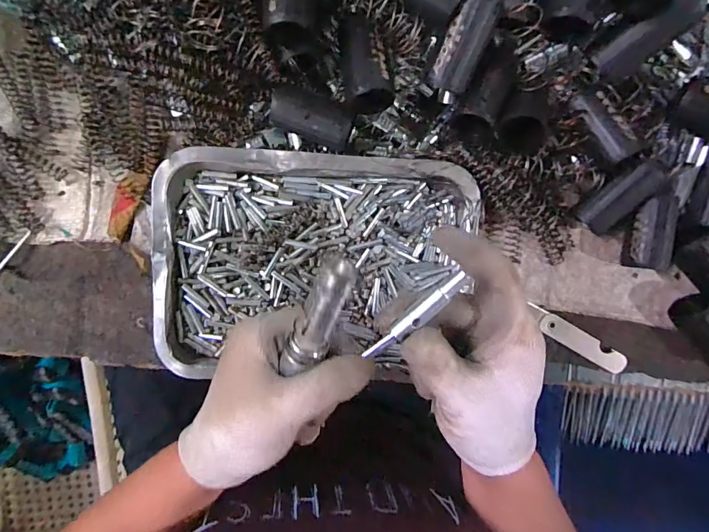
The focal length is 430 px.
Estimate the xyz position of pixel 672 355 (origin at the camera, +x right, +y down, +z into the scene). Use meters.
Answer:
(0.281, 0.080, 0.405)

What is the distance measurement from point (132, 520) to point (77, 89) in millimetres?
332

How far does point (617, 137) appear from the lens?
12.97 inches

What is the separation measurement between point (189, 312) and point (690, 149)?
17.13 inches

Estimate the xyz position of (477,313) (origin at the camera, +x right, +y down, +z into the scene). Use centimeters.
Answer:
(7.2, 2.8, 26.0)

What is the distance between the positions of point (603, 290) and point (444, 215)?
16.4 centimetres

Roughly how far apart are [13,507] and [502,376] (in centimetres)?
120.0

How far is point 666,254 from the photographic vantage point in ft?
1.215

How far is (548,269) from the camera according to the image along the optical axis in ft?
1.262

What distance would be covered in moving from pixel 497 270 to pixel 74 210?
1.112 ft

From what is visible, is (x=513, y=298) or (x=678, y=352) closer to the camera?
(x=513, y=298)

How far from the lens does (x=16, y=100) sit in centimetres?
33.9

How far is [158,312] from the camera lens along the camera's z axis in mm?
334

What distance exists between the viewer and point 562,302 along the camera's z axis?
39.2cm

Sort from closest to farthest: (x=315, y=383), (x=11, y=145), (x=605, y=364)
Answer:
(x=315, y=383)
(x=11, y=145)
(x=605, y=364)

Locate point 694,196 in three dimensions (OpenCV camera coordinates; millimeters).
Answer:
(281, -58, 379)

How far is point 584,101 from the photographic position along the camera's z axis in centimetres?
33.8

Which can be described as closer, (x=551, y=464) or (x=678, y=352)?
(x=678, y=352)

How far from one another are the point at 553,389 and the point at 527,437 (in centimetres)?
36.1

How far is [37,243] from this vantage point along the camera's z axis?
35.0 cm

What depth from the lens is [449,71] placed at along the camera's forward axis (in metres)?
0.306

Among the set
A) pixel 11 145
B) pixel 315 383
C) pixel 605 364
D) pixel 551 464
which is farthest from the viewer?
pixel 551 464

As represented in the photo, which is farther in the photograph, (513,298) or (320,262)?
(320,262)
